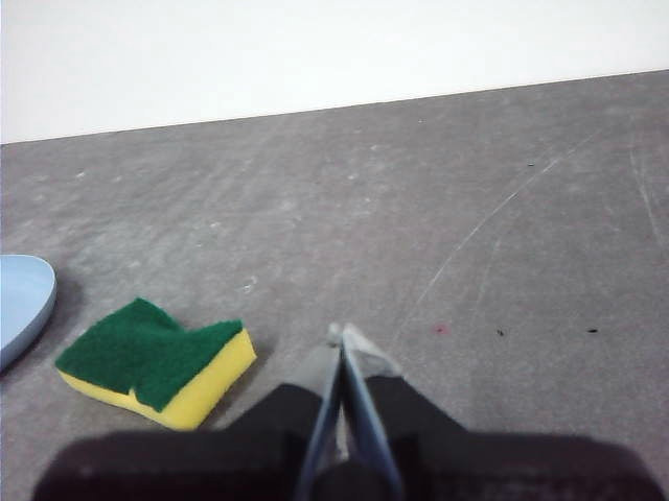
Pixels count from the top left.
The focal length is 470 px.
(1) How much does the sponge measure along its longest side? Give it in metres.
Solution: I'd guess 0.100 meters.
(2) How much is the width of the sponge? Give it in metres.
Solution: That'd be about 0.061 meters.
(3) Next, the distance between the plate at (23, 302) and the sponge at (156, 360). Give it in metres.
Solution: Looks like 0.209 meters.
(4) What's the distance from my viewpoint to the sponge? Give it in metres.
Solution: Around 0.276 meters.
